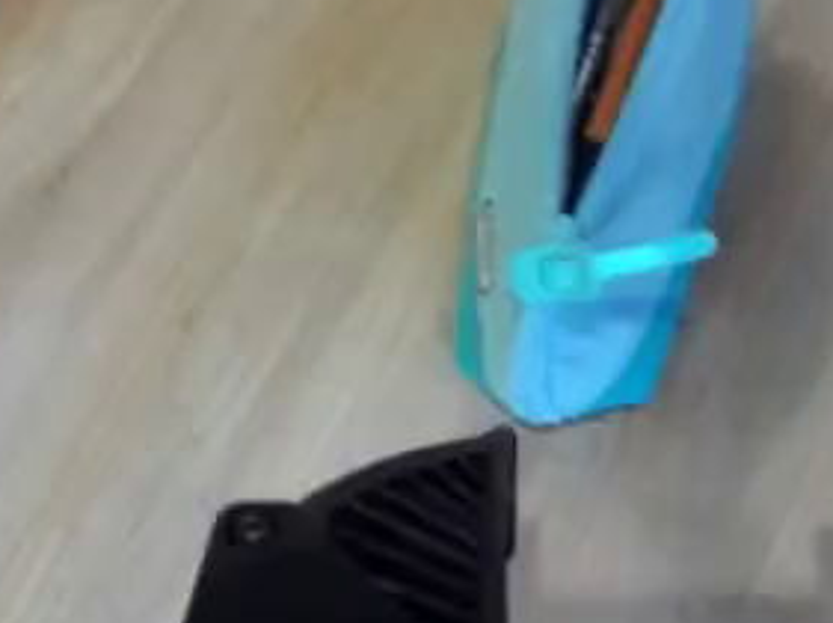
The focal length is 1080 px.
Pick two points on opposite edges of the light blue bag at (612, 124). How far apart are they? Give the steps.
Actual size ≈ 9.0 cm
Opposite edges: (489, 101), (728, 146)
Size in pixels = √((728 − 489)² + (146 − 101)²) = 243 px
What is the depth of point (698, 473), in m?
0.394
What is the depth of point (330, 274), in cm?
42.5
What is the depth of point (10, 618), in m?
0.395
